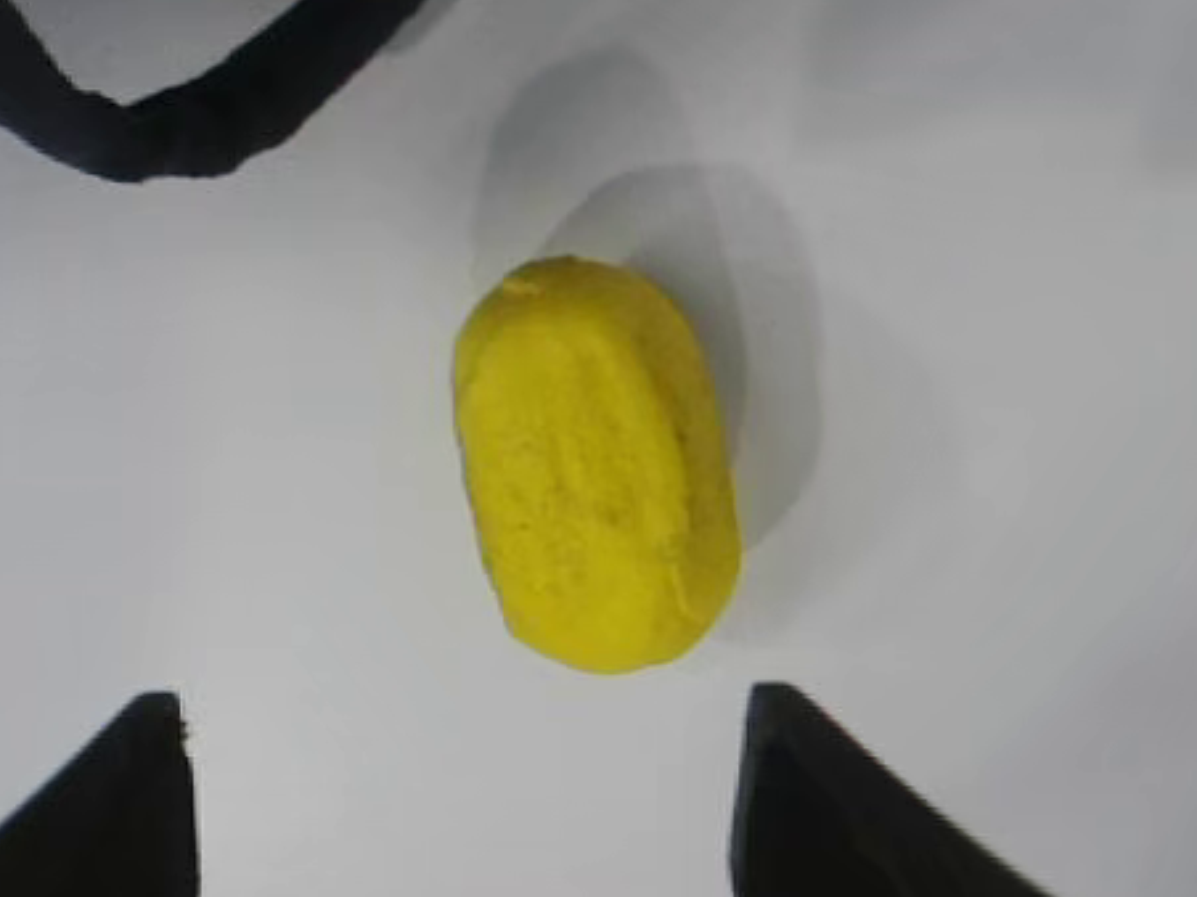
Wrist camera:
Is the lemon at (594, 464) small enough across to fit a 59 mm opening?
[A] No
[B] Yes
B
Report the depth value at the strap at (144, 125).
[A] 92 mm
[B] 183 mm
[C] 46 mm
B
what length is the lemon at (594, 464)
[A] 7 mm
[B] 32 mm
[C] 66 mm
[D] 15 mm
C
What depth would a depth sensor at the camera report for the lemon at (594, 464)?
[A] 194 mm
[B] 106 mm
A
